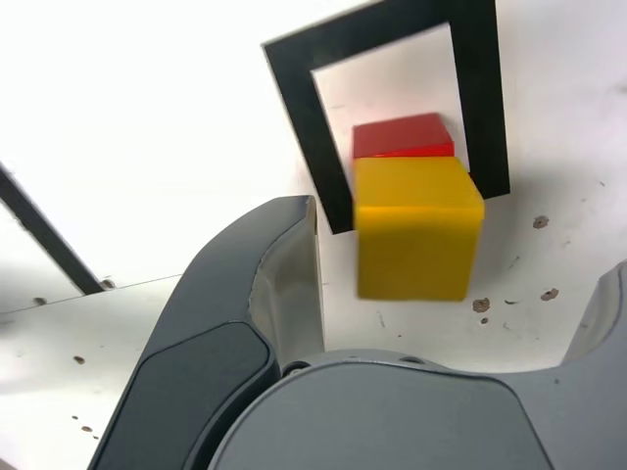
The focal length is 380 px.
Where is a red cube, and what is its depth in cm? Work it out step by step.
Pixel: (402, 136)
Edge pixels: (353, 138), (450, 134)
Span in the image = sqrt((450 - 353)^2 + (138 - 134)^2) = 97 px
Real span ≈ 4.2 cm
Distance from the camera = focal length * real span / span in the image = 380 * 4.2 / 97 = 16.5 cm
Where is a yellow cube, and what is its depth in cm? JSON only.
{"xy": [416, 230], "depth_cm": 12.0}
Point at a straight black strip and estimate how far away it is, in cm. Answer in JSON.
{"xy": [39, 230], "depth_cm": 24.4}
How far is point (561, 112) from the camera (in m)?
0.174
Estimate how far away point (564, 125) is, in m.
0.177
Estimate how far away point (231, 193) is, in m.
0.215
